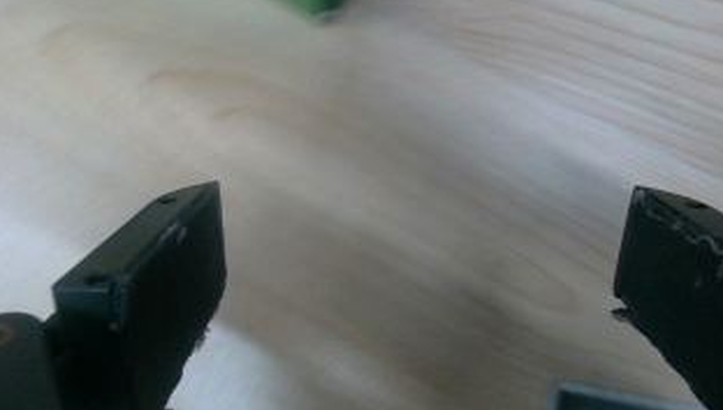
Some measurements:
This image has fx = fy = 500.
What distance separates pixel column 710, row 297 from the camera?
Estimated at 74 mm.
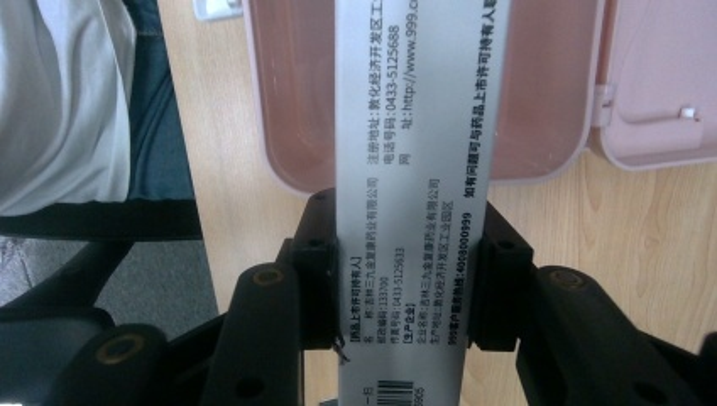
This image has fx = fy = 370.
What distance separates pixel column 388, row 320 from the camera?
Estimated at 82 mm.
